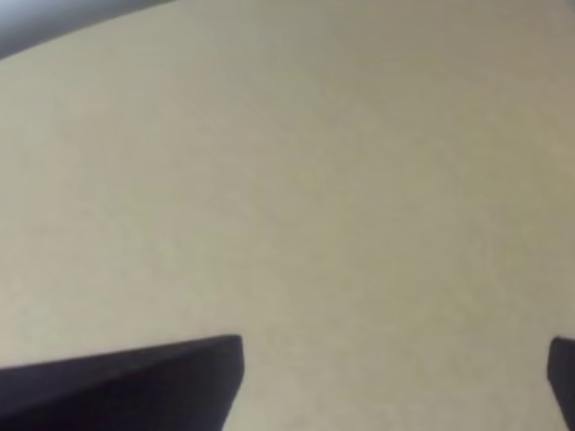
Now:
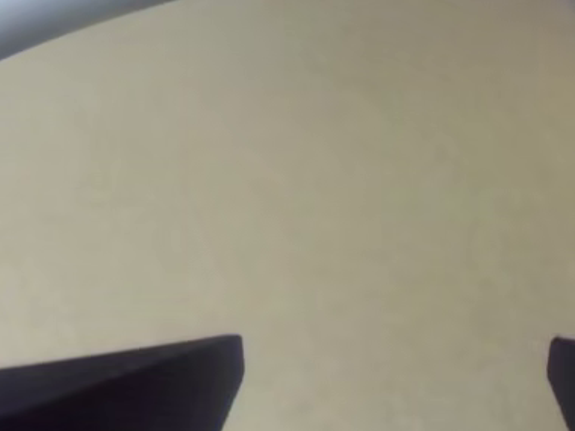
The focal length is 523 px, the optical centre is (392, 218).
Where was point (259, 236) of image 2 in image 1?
[253, 241]
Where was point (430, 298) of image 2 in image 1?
[427, 304]
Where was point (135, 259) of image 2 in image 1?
[128, 264]
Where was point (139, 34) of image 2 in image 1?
[133, 35]
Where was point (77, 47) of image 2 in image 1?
[71, 49]
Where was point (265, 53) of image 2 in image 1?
[260, 55]
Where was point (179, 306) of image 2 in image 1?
[172, 312]
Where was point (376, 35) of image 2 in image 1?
[372, 37]
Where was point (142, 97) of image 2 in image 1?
[136, 100]
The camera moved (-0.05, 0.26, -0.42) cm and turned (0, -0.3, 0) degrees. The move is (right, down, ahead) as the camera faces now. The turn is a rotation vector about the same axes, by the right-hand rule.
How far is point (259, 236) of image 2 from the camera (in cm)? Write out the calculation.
Match in image 1: (253, 241)
Lens distortion: small
With the camera's turn undone = (253, 241) rotated by (0, 0.3, 0) degrees = (256, 241)
Parallax in y = 241 - 236 = 5 px, too small to triangulate
Depth: about 29.3 cm
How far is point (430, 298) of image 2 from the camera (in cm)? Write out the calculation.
Match in image 1: (427, 304)
Lens distortion: small
With the camera's turn undone = (427, 304) rotated by (0, 0.3, 0) degrees = (430, 304)
Parallax in y = 304 - 298 = 6 px, too small to triangulate
Depth: about 30.7 cm
